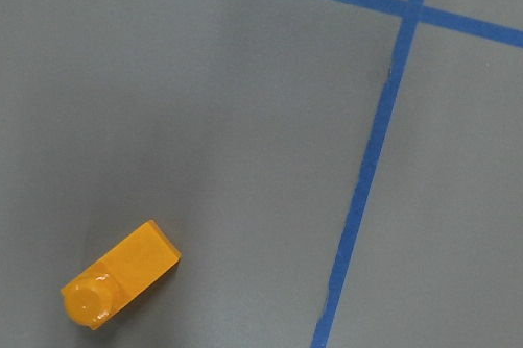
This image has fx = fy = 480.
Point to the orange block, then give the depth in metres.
x=118, y=275, 0.283 metres
